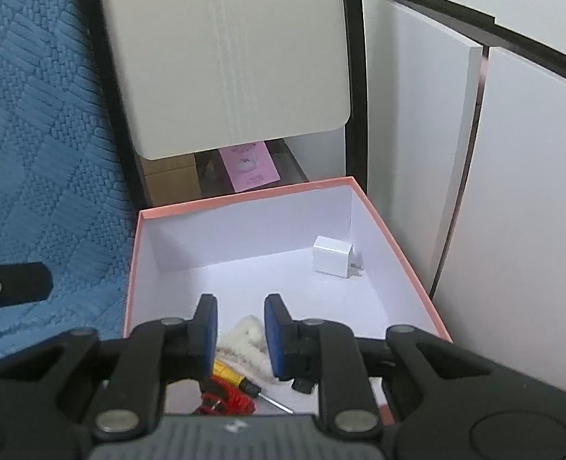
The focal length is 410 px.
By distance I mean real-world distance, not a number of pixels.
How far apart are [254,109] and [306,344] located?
43.5 cm

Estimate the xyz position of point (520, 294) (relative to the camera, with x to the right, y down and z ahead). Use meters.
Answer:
(0.265, 0.072, 0.391)

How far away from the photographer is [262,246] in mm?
595

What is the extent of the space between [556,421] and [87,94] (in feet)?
1.664

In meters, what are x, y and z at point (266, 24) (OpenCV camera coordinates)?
(-0.014, -0.239, 0.433)

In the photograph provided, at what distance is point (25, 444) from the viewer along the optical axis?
0.045m

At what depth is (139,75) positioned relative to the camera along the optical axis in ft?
1.429

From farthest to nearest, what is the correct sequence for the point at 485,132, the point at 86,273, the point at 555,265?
the point at 86,273 → the point at 485,132 → the point at 555,265

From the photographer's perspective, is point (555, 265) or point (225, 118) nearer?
point (555, 265)

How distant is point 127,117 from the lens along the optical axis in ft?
1.514

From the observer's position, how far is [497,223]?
415mm

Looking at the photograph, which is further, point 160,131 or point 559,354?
point 160,131

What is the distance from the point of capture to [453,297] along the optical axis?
536 mm

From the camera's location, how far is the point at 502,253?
413 millimetres

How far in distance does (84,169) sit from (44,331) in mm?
267

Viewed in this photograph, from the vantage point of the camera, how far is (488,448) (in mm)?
50

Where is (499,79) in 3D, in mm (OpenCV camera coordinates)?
(224, -147, 350)

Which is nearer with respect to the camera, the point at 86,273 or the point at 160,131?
the point at 160,131

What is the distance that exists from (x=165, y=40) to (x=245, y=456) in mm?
463

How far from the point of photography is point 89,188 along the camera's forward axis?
50.6 centimetres

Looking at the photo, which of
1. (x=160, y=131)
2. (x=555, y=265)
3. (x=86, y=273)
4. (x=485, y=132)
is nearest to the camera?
(x=555, y=265)

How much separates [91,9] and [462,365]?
482mm

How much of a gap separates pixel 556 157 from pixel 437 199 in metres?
0.211
